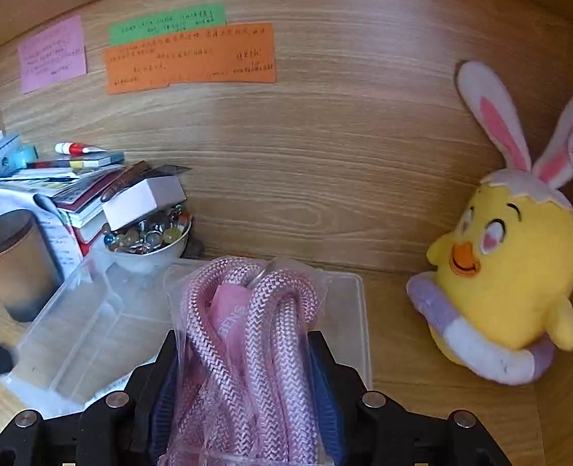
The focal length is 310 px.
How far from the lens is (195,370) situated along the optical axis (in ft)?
0.331

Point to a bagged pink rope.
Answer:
(248,383)

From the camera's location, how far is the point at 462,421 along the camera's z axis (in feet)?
0.205

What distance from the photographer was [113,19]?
0.866ft

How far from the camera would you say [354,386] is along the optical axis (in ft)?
0.274

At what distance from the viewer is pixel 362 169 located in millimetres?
323

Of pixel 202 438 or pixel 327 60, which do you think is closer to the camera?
pixel 202 438

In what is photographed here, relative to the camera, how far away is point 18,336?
0.829 ft

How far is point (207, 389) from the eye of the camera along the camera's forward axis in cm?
9.5

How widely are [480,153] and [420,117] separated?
0.078 meters

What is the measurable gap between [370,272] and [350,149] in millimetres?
153

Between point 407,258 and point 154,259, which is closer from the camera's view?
point 154,259

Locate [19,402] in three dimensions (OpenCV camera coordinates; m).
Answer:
(-0.251, 0.159, 0.186)

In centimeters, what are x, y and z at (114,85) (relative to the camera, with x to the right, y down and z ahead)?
(-20.0, -18.7, 31.3)

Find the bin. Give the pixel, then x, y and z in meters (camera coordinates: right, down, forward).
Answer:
(80,327), at (-0.199, 0.090, 0.249)

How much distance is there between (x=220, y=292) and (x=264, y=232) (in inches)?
10.20

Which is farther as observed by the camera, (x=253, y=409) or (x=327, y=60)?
(x=327, y=60)

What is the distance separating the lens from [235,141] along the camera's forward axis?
33.4cm

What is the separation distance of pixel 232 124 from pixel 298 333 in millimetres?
271
